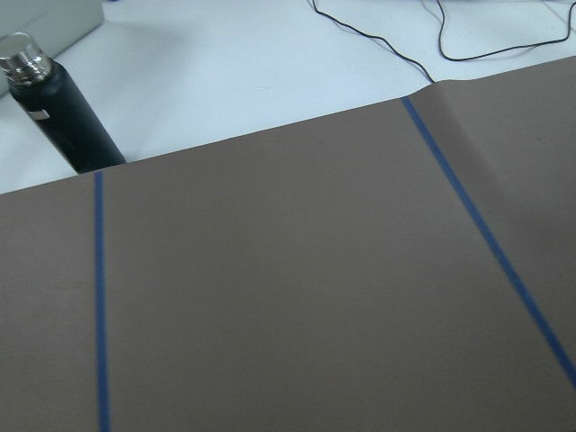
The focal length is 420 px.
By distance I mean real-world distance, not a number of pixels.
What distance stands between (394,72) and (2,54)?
1.874 ft

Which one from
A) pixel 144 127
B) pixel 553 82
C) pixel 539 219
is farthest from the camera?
pixel 144 127

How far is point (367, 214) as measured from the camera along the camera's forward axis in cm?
45.1

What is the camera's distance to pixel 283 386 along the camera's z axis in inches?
14.35

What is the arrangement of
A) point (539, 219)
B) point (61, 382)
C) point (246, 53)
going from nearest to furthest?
1. point (61, 382)
2. point (539, 219)
3. point (246, 53)

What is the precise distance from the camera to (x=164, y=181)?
0.49 metres

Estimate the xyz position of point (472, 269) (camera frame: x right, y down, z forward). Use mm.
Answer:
(179, 50, 409)

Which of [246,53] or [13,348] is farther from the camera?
[246,53]

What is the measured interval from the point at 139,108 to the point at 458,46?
0.57 meters

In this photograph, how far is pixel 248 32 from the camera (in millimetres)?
803

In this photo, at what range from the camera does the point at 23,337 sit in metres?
0.41

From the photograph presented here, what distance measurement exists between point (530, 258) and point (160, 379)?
369 millimetres

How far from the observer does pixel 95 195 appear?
0.49 meters

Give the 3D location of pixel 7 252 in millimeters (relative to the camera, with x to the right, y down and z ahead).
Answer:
(-308, 37, 458)

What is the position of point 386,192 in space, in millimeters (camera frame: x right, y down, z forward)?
(109, -29, 465)

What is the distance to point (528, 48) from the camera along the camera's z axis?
2.416 feet

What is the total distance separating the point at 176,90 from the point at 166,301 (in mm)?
447

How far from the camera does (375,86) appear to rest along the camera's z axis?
70.5 cm

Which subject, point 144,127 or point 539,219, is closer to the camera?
point 539,219

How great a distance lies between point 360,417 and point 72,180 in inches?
16.32

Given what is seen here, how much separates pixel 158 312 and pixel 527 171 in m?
0.42

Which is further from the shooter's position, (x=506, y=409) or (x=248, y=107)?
(x=248, y=107)

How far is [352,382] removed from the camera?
1.187ft
